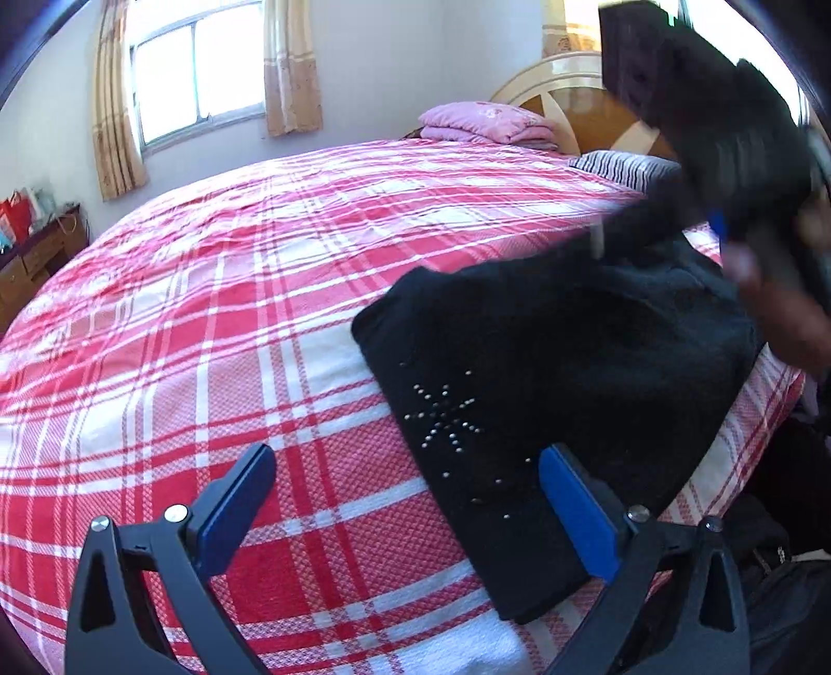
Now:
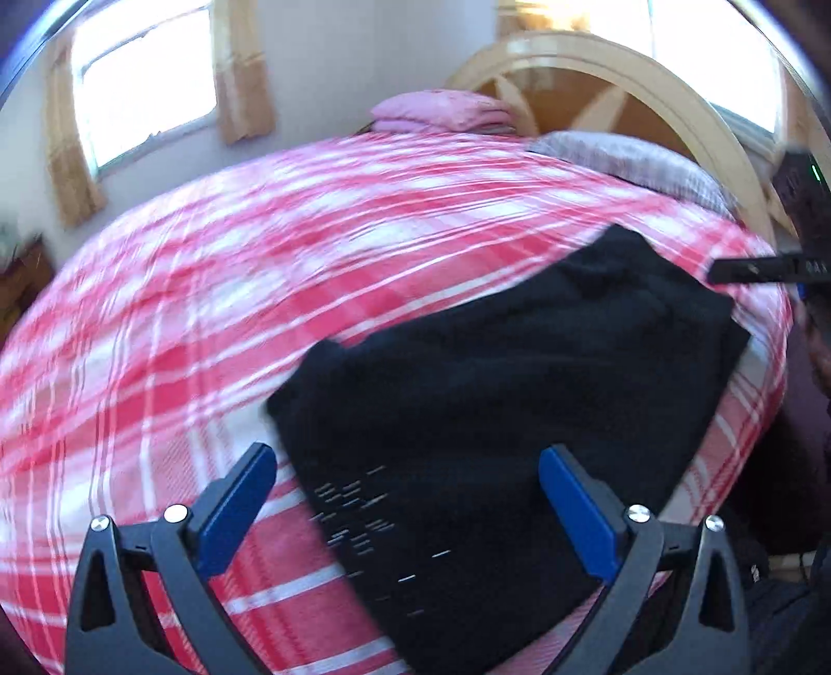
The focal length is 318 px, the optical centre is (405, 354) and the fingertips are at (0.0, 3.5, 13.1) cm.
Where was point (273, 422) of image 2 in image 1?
[356, 344]
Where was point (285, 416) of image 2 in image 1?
[370, 337]
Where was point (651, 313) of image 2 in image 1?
[692, 284]
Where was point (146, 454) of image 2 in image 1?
[204, 370]
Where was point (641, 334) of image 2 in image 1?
[685, 297]
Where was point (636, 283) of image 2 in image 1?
[681, 266]
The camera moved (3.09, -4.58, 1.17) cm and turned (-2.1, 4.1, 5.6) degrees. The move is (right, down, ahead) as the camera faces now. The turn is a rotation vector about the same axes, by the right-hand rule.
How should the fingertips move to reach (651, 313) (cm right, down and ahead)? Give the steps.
Match in image 1: (692, 284)
Lens distortion: too large to triangulate
Estimated depth ≈ 14.7 cm
Right of the camera ≈ 14.7 cm
Down from the camera ≈ -2.4 cm
From the fingertips = (right, down, depth) − fingertips = (14.7, -2.4, 14.7) − (0.0, 3.5, 13.1) = (14.7, -5.9, 1.6) cm
Would the fingertips close on that exact spot? no
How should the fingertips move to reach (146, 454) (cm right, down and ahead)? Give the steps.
Match in image 1: (204, 370)
Lens distortion: too large to triangulate
Estimated depth ≈ 14.0 cm
Right of the camera ≈ -15.9 cm
Down from the camera ≈ 6.2 cm
From the fingertips = (right, down, depth) − fingertips = (-15.9, 6.2, 14.0) − (0.0, 3.5, 13.1) = (-15.9, 2.7, 0.9) cm
Would the fingertips close on that exact spot? no
